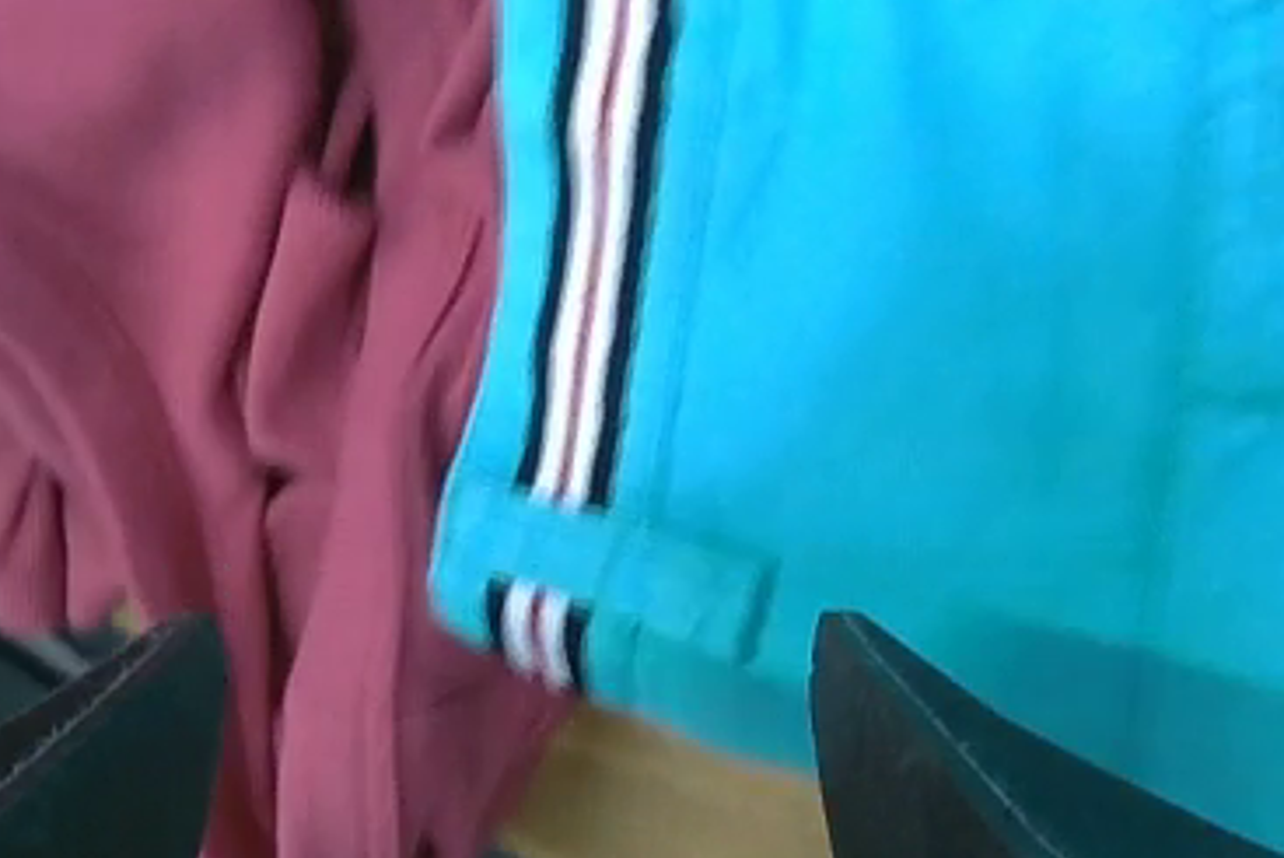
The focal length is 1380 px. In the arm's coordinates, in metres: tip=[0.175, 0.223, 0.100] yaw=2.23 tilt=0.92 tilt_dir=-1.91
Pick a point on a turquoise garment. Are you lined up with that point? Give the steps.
Turquoise garment: pixel (1145, 302)
Going straight down, the gripper lands at: (699, 578)
Gap right in the picture ~ 0.050 m
Gap up in the picture ~ 0.036 m
Picture right, in the arm's axes = (cos(yaw), sin(yaw)) = (cos(2.23), sin(2.23)) = (-0.612, 0.790)
Picture up, in the arm's axes = (-sin(yaw), cos(yaw)) = (-0.790, -0.612)
Move = gap right * picture right + gap up * picture up = 0.050 * (-0.612, 0.790) + 0.036 * (-0.790, -0.612) = (-0.059, 0.017) m
Goal = tip + move = (0.175, 0.223) + (-0.059, 0.017) = (0.116, 0.240) m
Distance to move = sqrt((-0.059)**2 + 0.017**2) = 0.061 m
Lined up (within 0.02 m)? 0.061 >= 0.02, so no
